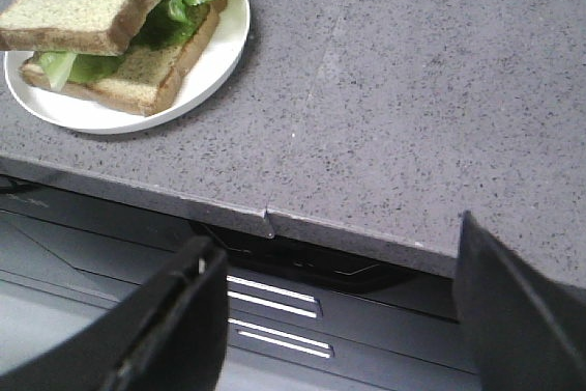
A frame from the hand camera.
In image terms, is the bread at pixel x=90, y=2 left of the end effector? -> yes
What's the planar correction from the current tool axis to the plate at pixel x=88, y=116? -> The gripper should go 17.5 centimeters to the left and 4.8 centimeters down.
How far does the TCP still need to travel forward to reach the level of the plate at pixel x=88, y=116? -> 24.5 centimeters in the pointing direction.
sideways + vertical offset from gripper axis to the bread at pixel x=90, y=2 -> The in-plane displacement from the gripper axis to the bread at pixel x=90, y=2 amounts to 15.9 centimeters to the left and 3.1 centimeters up.
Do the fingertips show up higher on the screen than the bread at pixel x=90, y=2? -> No.
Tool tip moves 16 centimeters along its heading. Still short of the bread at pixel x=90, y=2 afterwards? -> yes
